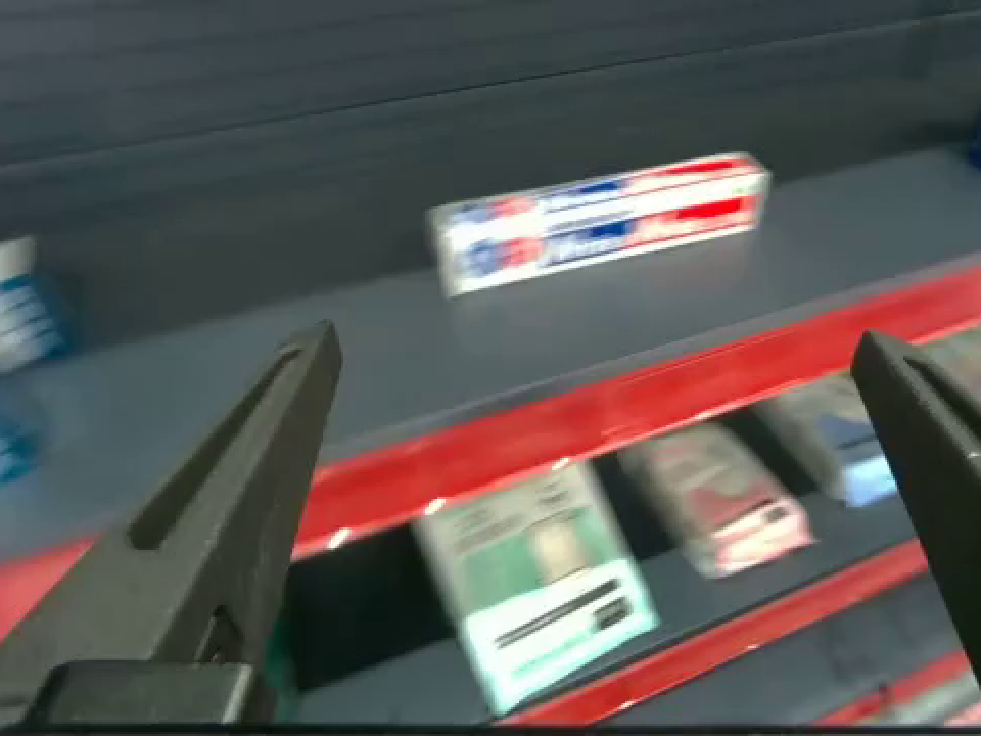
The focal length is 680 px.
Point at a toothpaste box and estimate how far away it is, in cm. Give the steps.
Position in the image: (532, 234)
Opposite edges: (437, 253), (767, 180)
Span in pixels = sqrt((767 - 437)^2 + (253 - 180)^2) = 338 px
Real span: about 20.4 cm
Depth = focal length * real span / span in pixels = 680 * 20.4 / 338 = 41.0 cm
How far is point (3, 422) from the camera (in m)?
0.300
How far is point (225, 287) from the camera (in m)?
0.424
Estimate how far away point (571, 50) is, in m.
0.562
